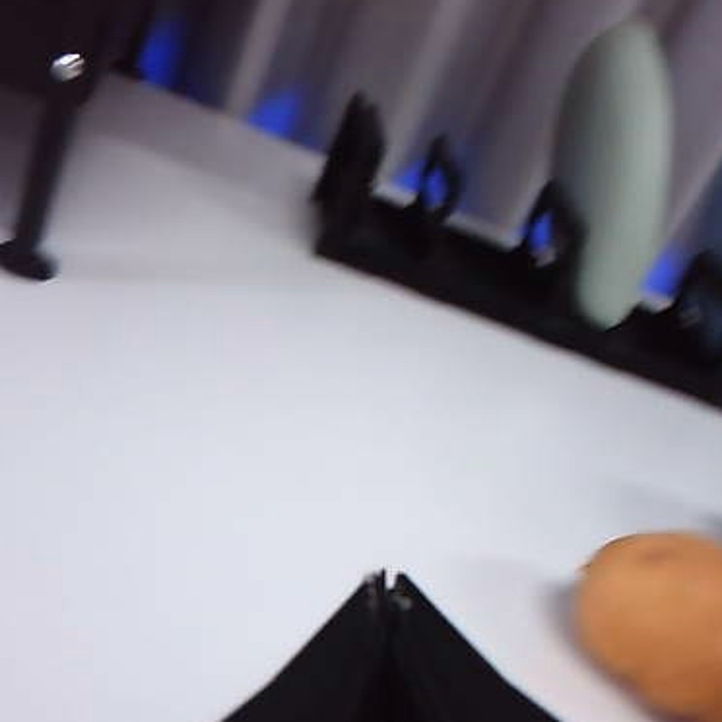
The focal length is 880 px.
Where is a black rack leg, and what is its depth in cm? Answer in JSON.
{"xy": [16, 255], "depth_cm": 38.9}
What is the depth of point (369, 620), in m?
0.111
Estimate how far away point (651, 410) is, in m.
0.586
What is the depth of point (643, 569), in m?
0.317
